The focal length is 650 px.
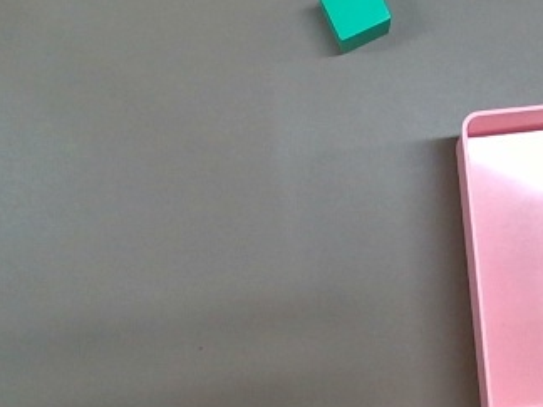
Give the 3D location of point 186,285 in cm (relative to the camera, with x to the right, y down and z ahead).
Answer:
(-8.1, 8.1, 65.0)

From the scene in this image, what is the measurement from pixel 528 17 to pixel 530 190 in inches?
6.41

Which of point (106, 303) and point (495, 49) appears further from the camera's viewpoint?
point (106, 303)

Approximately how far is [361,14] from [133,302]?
0.35 metres

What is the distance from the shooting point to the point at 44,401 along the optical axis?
670 millimetres

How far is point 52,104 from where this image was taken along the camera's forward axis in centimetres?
66.5

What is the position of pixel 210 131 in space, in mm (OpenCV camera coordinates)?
(-56, -67, 645)

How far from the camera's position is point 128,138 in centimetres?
65.6

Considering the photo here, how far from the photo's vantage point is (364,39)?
0.61 m

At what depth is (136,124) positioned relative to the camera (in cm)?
65.4

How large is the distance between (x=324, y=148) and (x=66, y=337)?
0.32 m

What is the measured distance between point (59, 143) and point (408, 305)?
370 millimetres

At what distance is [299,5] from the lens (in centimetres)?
63.2

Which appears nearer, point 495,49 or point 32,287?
point 495,49

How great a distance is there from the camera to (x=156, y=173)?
2.140 feet

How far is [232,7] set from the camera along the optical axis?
2.101 ft

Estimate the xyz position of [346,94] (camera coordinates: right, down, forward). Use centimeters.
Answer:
(7.2, -10.3, 62.7)

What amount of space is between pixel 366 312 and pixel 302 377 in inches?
3.59

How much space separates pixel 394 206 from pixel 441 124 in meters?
0.09

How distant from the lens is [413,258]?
2.030ft

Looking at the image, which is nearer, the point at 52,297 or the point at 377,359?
the point at 377,359
